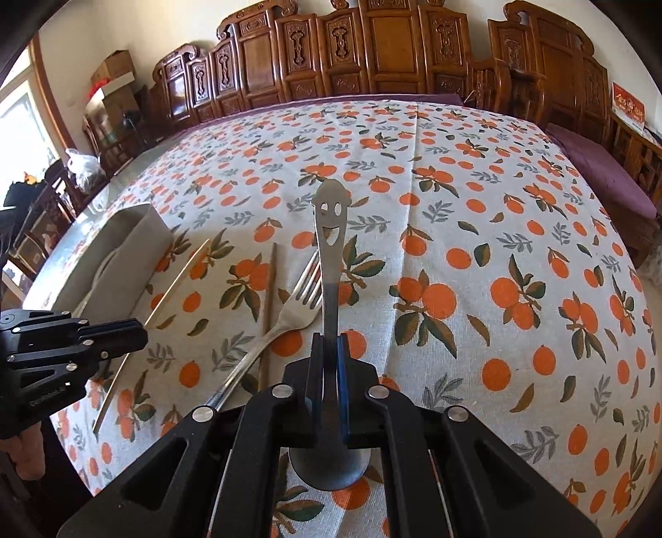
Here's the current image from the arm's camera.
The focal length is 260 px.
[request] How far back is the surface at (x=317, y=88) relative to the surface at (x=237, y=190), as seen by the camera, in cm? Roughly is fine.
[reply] 69 cm
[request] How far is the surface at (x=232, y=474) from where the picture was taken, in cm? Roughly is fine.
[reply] 4 cm
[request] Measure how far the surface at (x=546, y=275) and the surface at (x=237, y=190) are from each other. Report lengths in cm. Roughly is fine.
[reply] 36 cm
